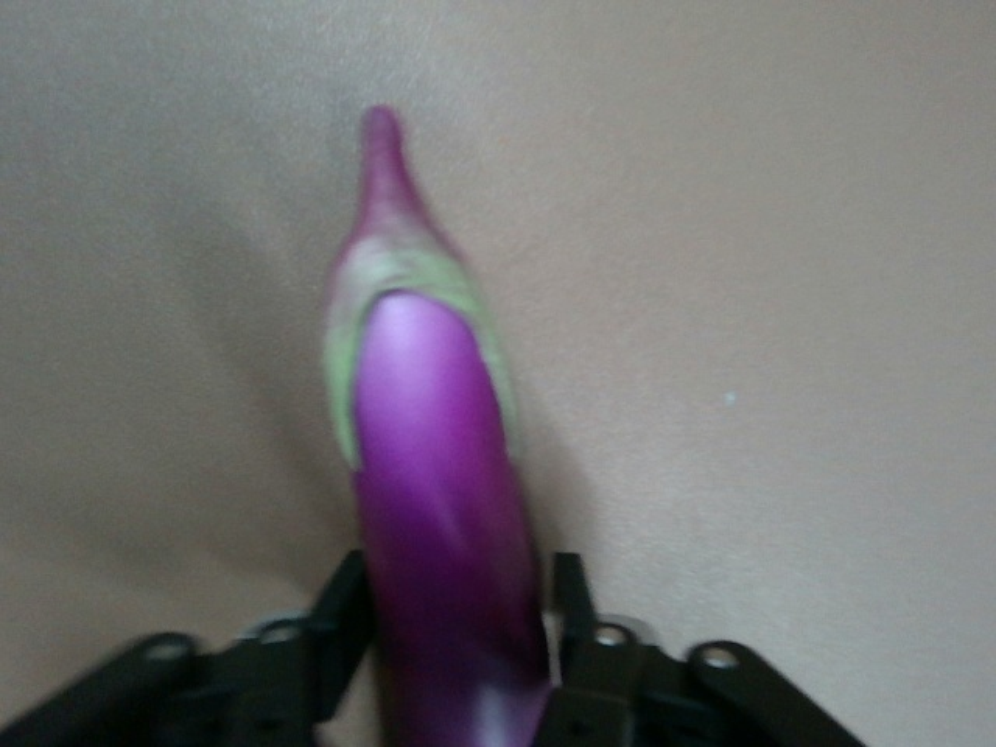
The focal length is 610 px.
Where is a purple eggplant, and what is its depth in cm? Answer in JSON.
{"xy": [420, 392], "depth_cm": 11.8}
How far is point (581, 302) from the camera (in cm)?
15.1
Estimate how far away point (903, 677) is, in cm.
16.4
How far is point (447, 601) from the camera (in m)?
0.120
